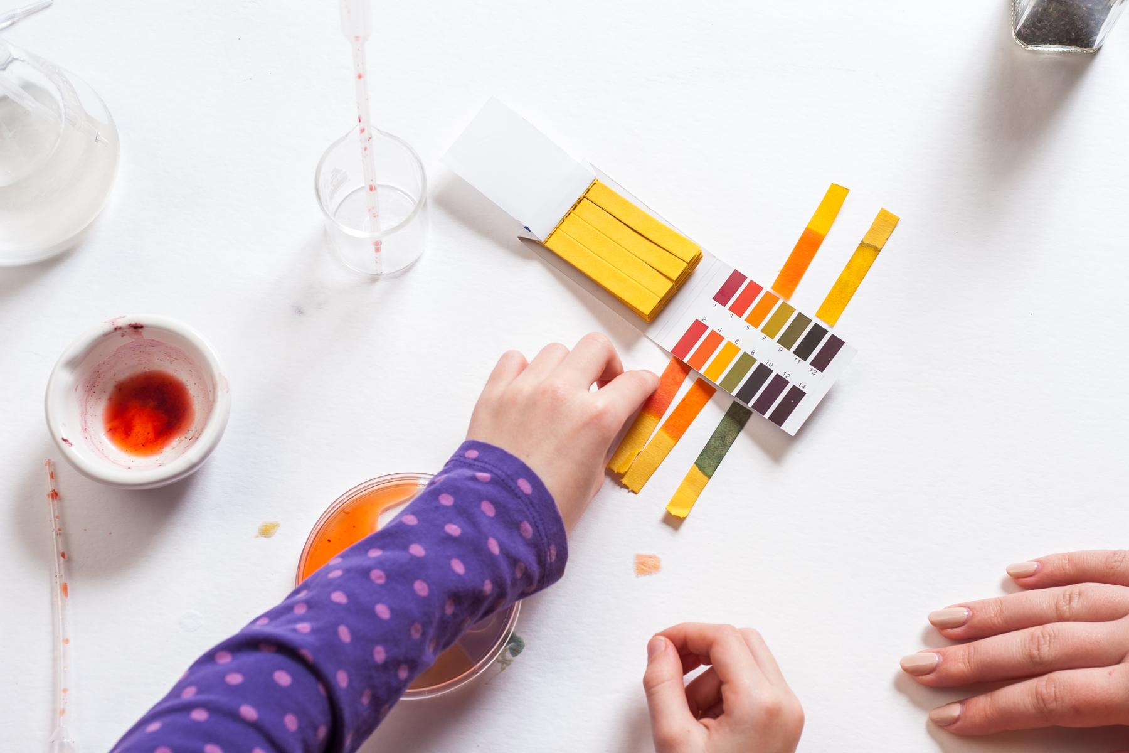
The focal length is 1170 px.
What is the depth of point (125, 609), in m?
0.45
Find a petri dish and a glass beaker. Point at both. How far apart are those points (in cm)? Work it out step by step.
Petri dish: pixel (367, 521), depth ≈ 45.4 cm
Glass beaker: pixel (392, 202), depth ≈ 47.8 cm
Offset in the image plane ≈ 12.7 cm
Depth offset = 47.8 - 45.4 = 2.4 cm
Straight-line distance = √(offset in the image plane² + depth offset²) = √(12.7² + 2.4²) = 12.9 cm
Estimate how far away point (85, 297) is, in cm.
47.0
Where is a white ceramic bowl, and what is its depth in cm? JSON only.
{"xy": [120, 364], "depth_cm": 45.0}
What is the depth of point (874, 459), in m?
0.47
